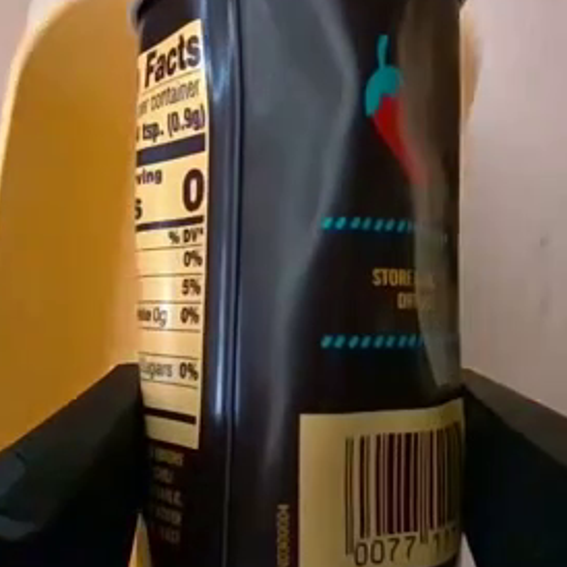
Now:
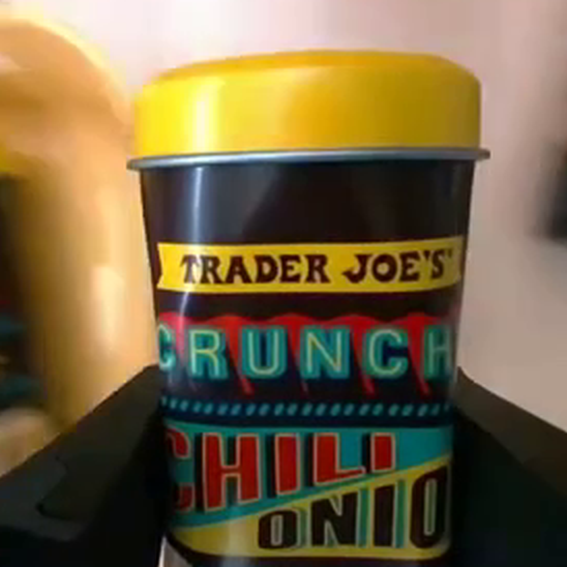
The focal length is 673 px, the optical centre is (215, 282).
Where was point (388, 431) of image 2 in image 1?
moved
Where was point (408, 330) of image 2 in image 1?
moved
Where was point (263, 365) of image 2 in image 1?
moved
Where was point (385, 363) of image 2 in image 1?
moved
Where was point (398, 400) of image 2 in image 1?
moved
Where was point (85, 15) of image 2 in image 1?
hidden
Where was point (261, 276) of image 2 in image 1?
moved
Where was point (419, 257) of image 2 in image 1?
moved
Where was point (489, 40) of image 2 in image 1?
out of view
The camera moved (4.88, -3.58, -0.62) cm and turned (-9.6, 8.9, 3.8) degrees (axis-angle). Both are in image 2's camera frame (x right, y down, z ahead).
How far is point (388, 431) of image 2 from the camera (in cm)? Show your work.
Same point in image 1: it moved, so can't triangulate
Depth by eye ≈ 7.8 cm
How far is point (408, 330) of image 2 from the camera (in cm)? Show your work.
Same point in image 1: it moved, so can't triangulate
Depth by eye ≈ 7.8 cm
